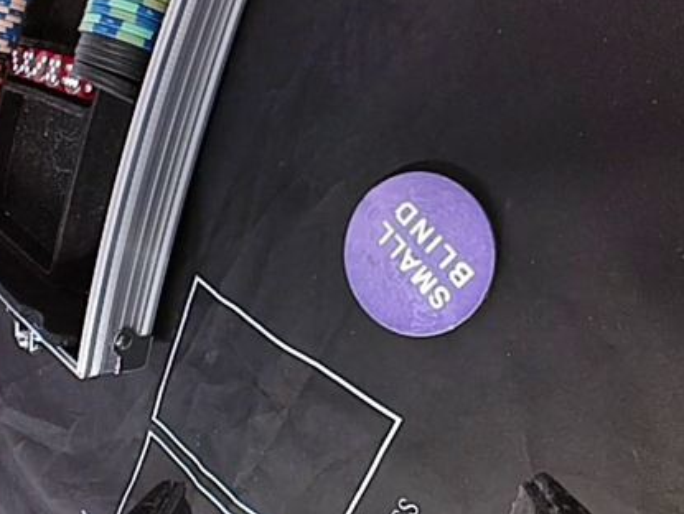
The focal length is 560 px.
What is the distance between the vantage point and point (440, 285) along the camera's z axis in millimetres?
154

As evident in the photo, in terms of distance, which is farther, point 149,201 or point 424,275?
point 149,201

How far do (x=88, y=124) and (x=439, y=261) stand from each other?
0.151m

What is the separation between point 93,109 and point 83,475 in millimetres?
185

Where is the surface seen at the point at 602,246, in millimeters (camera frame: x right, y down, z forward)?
(66, -2, 133)

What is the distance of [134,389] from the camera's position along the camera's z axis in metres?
0.232

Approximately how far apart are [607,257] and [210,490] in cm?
17.0

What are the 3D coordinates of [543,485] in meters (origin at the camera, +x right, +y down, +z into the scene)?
(0.034, 0.039, 0.087)

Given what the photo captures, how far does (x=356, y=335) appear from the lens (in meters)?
0.173

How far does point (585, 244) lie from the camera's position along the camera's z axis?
13.6cm

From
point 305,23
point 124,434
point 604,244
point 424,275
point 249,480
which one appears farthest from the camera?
point 124,434

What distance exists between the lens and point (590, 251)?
135 millimetres

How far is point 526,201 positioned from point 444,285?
32 millimetres

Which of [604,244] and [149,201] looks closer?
[604,244]

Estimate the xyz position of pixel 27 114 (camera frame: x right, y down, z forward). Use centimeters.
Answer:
(-17.0, -7.4, 26.4)

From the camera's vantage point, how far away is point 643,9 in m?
0.123

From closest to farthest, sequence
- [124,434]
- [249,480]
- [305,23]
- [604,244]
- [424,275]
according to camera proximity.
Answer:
[604,244] < [424,275] < [305,23] < [249,480] < [124,434]

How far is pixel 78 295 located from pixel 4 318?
0.114 m

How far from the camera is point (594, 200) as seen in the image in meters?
0.134

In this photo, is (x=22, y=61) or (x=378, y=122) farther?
(x=22, y=61)

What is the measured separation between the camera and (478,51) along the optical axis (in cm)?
14.8

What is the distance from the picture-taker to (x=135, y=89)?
0.584ft

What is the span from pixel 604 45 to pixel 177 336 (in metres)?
0.182
